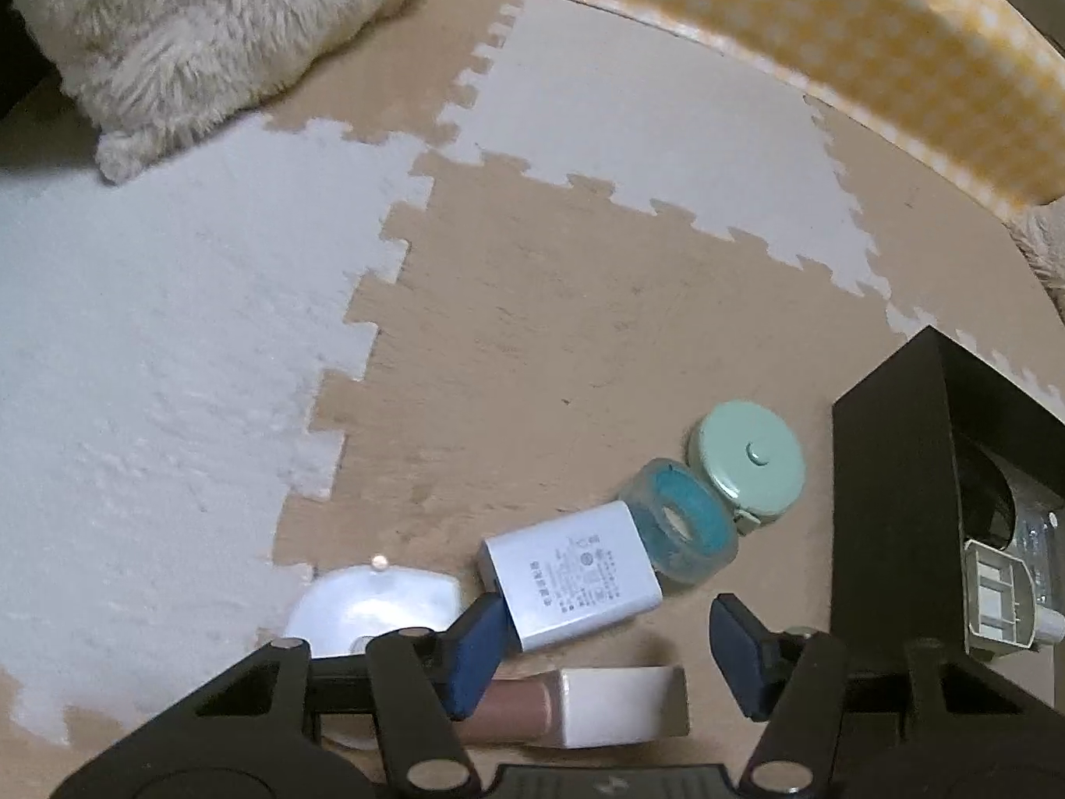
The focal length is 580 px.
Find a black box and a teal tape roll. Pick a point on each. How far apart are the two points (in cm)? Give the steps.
Black box: at (892, 525), depth ≈ 20.1 cm
Teal tape roll: at (681, 525), depth ≈ 18.6 cm
Gap in the image plane ≈ 8.4 cm
Depth gap = 20.1 - 18.6 = 1.5 cm
Distance = √(gap in the image plane² + depth gap²) = √(8.4² + 1.5²) = 8.5 cm
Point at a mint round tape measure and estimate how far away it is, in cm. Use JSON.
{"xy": [748, 460], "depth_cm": 22.0}
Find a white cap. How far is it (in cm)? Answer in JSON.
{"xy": [588, 705], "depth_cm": 14.0}
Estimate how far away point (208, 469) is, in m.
0.157
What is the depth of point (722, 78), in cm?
40.5
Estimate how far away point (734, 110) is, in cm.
38.2
